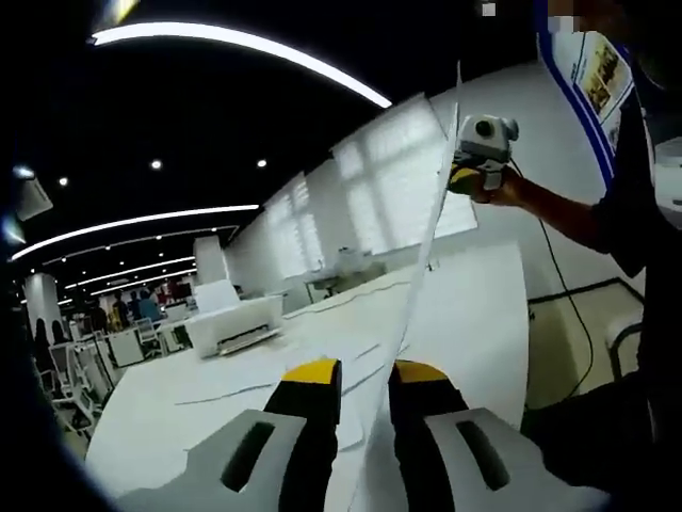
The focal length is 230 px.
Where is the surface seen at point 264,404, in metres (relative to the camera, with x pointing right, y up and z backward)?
(-0.168, -0.261, -0.306)

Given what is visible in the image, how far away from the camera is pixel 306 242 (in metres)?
3.94

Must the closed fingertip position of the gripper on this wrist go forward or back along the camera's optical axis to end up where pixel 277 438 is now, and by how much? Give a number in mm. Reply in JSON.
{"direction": "back", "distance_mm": 77}

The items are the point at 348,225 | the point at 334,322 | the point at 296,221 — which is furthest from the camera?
the point at 296,221

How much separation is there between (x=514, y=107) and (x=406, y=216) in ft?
6.16

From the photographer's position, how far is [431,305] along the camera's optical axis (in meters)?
0.68

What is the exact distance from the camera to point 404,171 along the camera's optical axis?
2.58m

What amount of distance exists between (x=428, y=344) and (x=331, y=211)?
10.521 feet

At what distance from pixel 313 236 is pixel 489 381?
12.226ft

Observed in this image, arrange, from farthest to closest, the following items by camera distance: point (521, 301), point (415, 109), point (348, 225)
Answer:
point (348, 225) → point (415, 109) → point (521, 301)

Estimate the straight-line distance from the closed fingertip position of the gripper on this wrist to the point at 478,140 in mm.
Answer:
301

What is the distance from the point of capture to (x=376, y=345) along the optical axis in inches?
19.52

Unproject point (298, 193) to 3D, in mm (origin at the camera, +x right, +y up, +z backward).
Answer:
(-1130, 1156, -3922)

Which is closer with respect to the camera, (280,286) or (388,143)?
(388,143)

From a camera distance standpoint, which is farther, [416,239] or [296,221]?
[296,221]

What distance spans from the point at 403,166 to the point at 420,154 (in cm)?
27.5

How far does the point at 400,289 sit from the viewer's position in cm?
108.5

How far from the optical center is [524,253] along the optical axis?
1826 millimetres

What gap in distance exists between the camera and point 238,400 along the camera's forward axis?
323mm

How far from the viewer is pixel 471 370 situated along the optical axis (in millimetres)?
276

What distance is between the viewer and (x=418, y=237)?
2613 mm

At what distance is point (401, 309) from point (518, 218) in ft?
6.21

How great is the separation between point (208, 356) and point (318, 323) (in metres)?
0.46

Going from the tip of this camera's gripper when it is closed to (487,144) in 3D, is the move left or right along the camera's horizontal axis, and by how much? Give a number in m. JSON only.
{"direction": "right", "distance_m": 0.179}

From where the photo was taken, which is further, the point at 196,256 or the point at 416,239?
the point at 196,256

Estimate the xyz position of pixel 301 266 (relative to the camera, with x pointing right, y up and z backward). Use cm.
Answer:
(-111.7, -18.1, -413.8)

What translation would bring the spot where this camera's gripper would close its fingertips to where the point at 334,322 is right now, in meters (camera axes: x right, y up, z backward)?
(-0.094, -0.193, -0.678)
